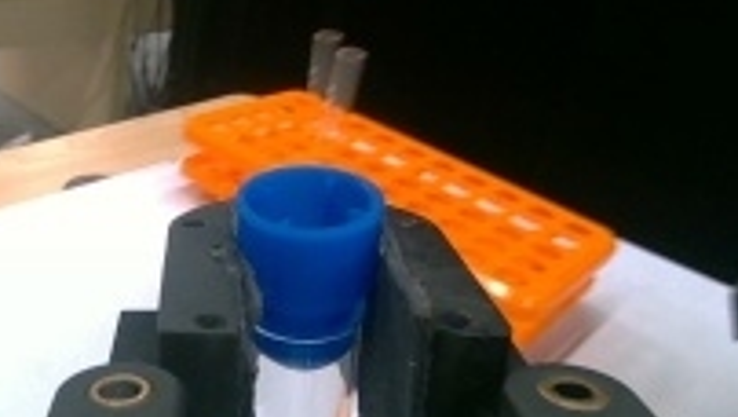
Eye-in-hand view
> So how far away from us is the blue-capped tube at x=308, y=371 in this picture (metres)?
0.10 metres
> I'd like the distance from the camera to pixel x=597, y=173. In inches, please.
46 inches
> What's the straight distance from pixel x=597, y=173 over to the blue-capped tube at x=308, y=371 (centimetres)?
111 centimetres
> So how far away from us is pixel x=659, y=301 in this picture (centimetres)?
53 centimetres
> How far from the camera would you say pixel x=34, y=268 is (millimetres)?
394 millimetres
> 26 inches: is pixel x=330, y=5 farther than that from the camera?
yep
